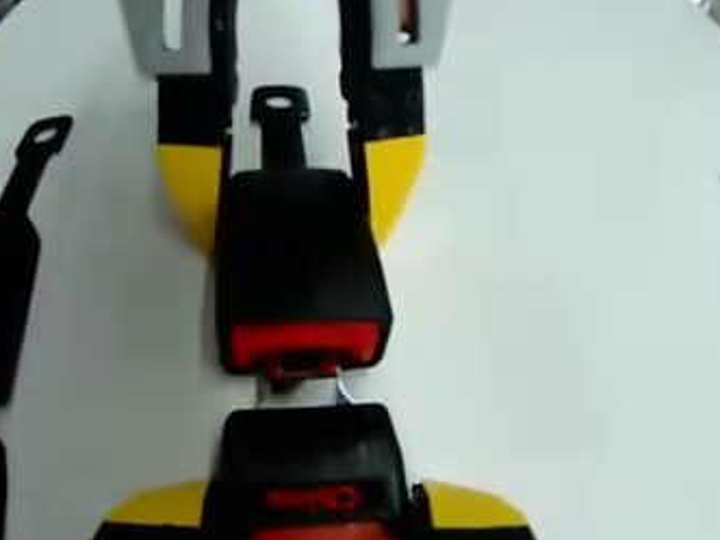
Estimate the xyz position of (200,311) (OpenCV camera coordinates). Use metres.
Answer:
(-0.055, 0.014, 0.152)

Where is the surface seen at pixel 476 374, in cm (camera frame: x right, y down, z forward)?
(4.2, 3.6, 15.7)

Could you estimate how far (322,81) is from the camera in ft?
0.779

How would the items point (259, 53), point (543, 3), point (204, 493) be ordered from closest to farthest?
point (204, 493) < point (259, 53) < point (543, 3)

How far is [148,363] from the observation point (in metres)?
0.139

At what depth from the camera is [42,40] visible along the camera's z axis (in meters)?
0.244

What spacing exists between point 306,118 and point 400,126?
0.087 m

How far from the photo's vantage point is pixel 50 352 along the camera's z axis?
0.133 metres

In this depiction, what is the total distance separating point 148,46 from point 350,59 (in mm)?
59

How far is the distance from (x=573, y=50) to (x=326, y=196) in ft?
1.007

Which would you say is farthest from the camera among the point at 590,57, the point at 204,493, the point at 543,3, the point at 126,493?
the point at 543,3

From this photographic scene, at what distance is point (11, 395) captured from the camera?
0.121m

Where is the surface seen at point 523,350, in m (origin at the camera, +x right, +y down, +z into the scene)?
(0.063, 0.030, 0.165)

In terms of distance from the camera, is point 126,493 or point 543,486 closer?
point 126,493

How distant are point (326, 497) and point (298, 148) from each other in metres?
0.137

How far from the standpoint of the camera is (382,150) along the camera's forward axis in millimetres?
140

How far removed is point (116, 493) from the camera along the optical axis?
0.373 ft

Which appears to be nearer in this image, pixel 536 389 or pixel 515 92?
pixel 536 389

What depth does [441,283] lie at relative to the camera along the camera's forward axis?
0.175 meters

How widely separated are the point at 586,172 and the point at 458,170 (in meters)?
0.084

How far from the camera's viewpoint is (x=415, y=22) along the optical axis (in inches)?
4.75

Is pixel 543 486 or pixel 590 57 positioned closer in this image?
pixel 543 486

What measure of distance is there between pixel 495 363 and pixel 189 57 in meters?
0.142
